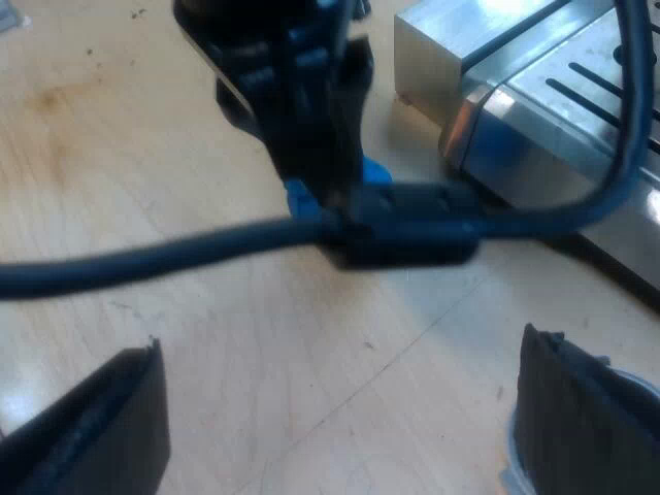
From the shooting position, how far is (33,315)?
30.4 centimetres

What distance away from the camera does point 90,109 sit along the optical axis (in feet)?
1.266

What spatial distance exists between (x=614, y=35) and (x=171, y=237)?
23.8 centimetres

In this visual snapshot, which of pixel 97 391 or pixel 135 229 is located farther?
pixel 135 229

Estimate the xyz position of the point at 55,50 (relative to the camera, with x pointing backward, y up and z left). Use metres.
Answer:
(-0.422, 0.139, 0.189)

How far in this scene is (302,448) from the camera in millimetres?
258

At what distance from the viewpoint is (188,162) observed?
35.5cm

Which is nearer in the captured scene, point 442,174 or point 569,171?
point 569,171

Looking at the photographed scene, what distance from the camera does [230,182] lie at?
344mm

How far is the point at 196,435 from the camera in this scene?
10.40 inches

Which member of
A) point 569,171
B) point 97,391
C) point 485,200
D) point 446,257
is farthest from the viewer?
point 485,200

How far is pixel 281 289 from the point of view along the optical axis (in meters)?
0.302

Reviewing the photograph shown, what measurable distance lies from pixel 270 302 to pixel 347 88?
4.78 inches

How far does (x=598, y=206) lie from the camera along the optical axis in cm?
26.0

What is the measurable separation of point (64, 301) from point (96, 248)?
3.3cm

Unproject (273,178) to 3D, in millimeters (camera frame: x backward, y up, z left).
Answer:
(-343, 44, 36)

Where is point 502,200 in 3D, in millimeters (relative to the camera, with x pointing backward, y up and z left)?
(-320, 30, -83)

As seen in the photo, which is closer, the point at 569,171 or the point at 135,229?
the point at 569,171

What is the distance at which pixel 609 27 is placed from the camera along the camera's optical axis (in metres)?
0.305

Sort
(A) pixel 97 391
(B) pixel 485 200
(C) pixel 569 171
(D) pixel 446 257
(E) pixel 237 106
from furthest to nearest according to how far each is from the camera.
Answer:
(B) pixel 485 200
(C) pixel 569 171
(E) pixel 237 106
(D) pixel 446 257
(A) pixel 97 391

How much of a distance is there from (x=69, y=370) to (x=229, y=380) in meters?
0.074

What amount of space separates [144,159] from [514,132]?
0.203 m

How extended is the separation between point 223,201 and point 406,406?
0.148 m
